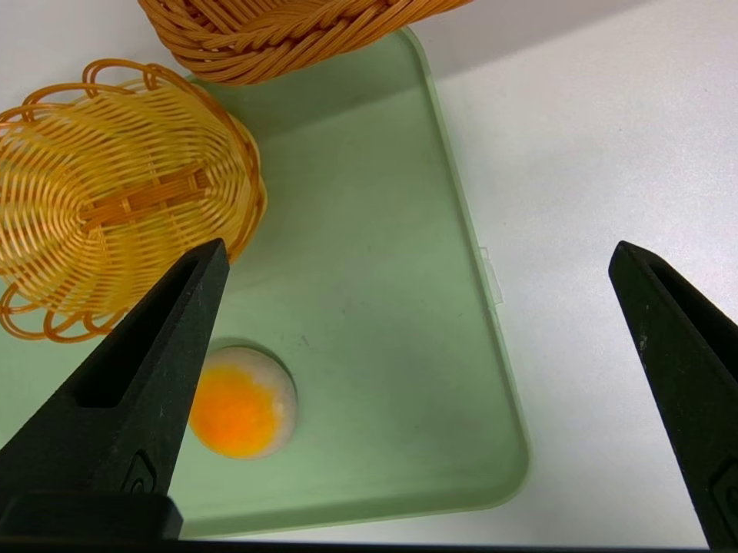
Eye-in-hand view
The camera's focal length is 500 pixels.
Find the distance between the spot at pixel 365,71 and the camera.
Somewhere near 24.8 cm.
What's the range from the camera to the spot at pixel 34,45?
Roughly 28.9 cm from the viewpoint.
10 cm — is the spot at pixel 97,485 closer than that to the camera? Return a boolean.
True
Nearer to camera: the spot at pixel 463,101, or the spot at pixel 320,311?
It looks like the spot at pixel 463,101 is nearer.
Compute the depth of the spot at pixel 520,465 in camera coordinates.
It's about 27.6 cm away.
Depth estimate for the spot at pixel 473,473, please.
It's 28.3 cm away.
